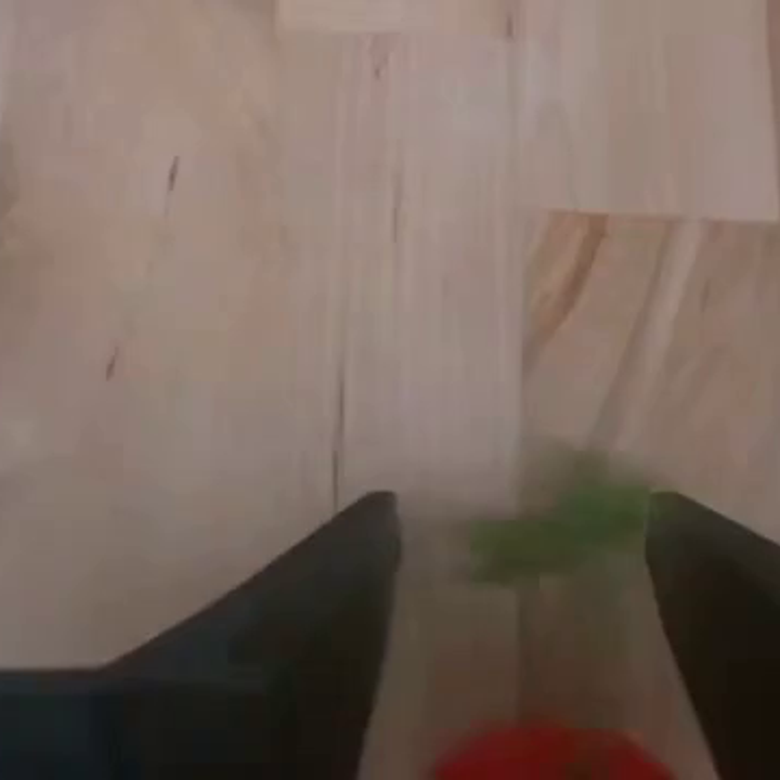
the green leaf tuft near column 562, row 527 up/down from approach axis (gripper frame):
0.003 m down
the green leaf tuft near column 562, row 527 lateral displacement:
0.005 m to the right
